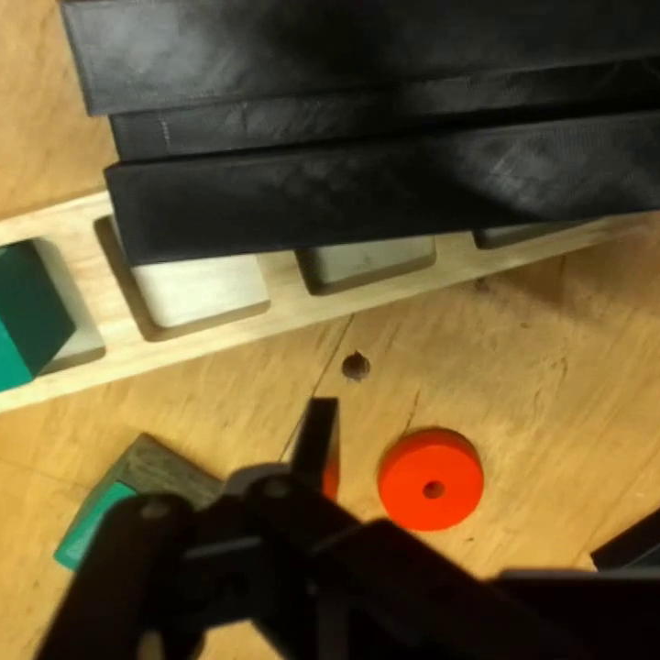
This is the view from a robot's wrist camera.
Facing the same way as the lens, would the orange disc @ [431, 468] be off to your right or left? right
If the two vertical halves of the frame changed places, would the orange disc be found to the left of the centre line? yes
